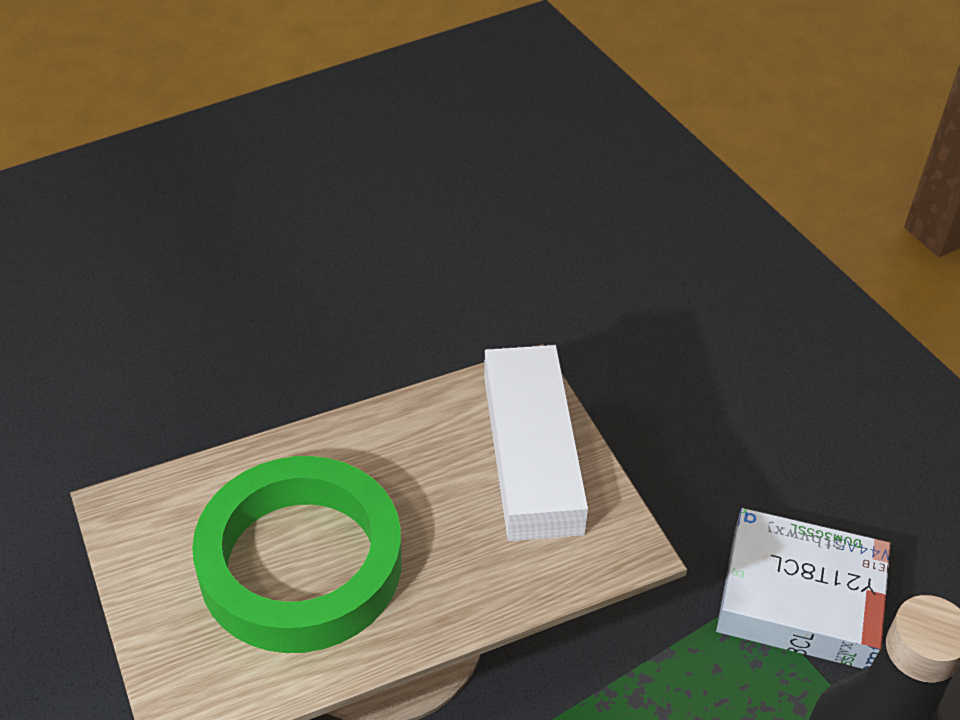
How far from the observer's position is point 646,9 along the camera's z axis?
292.6cm

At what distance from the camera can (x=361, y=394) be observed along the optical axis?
35.73 inches

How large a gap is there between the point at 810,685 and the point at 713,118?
6.687 ft

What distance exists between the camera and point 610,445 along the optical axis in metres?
0.881

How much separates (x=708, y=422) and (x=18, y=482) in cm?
45.9

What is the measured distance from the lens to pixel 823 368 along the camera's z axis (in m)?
0.931

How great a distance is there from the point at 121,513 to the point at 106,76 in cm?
220.5

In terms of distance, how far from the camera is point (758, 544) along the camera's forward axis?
2.612 feet

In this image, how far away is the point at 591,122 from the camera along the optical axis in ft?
3.666

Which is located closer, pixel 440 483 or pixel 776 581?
pixel 440 483

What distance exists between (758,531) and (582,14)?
2.279m

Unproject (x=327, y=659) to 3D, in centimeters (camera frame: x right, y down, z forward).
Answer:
(-7.5, 14.8, 64.9)

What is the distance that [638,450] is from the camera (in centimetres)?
87.8

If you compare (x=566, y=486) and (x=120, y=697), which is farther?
(x=120, y=697)

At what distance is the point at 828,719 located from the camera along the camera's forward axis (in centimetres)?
58.3

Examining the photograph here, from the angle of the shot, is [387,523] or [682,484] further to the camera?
[682,484]

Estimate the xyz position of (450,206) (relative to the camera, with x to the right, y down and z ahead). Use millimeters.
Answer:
(-23, -122, 1042)
